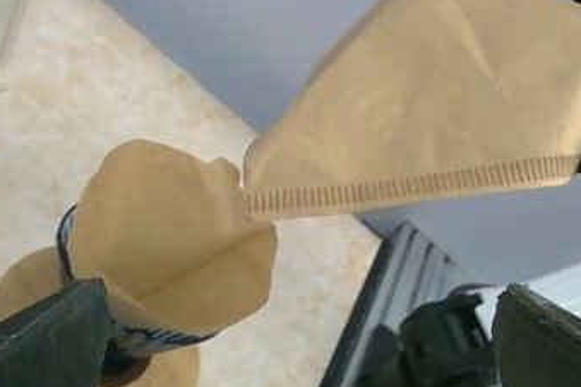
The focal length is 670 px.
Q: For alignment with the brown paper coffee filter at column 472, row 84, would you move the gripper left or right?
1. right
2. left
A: 1.
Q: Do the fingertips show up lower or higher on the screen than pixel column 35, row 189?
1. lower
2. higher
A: 1.
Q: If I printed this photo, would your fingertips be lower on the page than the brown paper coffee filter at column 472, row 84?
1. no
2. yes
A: 2.
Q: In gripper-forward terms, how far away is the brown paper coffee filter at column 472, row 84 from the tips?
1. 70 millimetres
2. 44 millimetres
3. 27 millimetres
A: 1.
